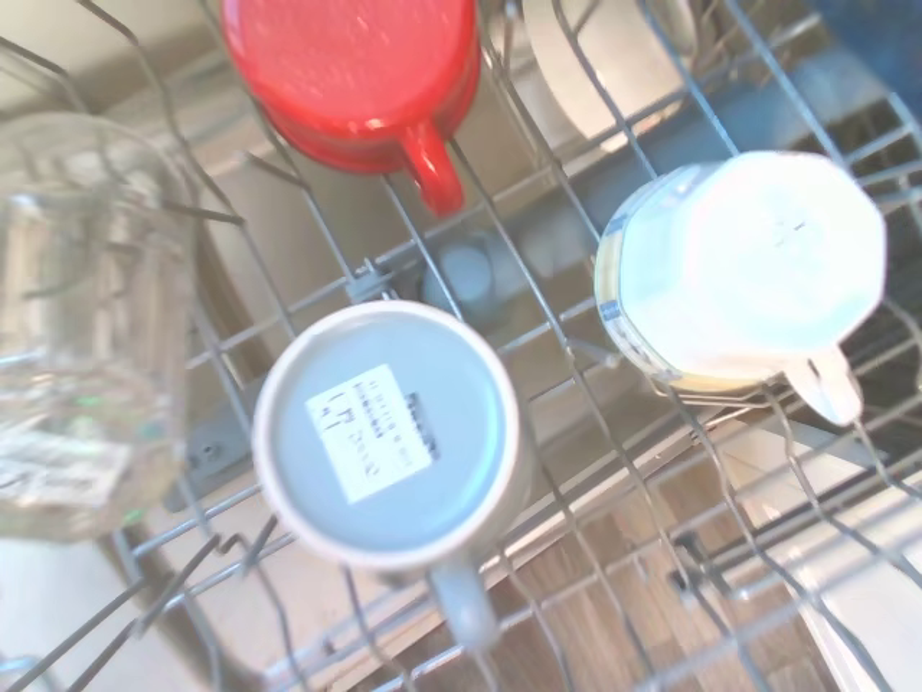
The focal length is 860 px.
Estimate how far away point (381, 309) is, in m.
0.251
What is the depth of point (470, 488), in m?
0.245
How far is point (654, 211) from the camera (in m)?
0.283
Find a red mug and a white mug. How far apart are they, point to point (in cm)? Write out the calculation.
Red mug: at (353, 65), depth ≈ 27.9 cm
White mug: at (741, 273), depth ≈ 25.8 cm
Difference in the image plane ≈ 13.7 cm
Depth difference = 27.9 - 25.8 = 2.1 cm
Distance = √(difference in the image plane² + depth difference²) = √(13.7² + 2.1²) = 13.9 cm
